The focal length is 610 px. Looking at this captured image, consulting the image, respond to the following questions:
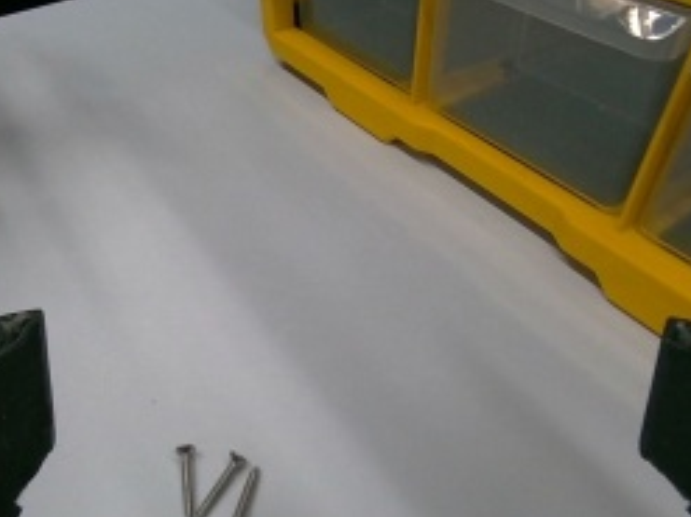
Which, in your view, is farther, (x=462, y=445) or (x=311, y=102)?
(x=311, y=102)

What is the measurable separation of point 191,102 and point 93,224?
0.397 feet

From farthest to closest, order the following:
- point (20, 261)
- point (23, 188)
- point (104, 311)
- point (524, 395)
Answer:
point (23, 188)
point (20, 261)
point (104, 311)
point (524, 395)

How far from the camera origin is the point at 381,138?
1.105 ft

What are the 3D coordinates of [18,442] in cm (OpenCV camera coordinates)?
(-4.3, 2.4, 7.5)

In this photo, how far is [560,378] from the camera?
225 millimetres

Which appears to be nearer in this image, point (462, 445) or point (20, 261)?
point (462, 445)

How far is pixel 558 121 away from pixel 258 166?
0.485ft

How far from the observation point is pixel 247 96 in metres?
0.38

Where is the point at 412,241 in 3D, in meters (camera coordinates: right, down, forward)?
(0.029, -0.007, 0.280)

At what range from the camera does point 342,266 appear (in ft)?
0.88

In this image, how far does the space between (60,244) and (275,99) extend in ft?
0.53

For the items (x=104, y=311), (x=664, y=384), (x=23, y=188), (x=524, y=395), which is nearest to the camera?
(x=664, y=384)

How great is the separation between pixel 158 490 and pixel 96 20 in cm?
40.8

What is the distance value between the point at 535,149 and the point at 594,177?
29 millimetres

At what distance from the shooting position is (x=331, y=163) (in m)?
0.32

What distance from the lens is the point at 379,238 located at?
0.921 feet

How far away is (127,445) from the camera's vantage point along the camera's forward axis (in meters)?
0.20

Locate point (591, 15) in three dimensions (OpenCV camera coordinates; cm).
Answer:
(8.0, -7.9, 21.1)

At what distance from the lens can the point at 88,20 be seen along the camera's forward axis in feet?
1.55

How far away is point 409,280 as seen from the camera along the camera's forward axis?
10.28 inches

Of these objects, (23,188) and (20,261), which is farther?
(23,188)
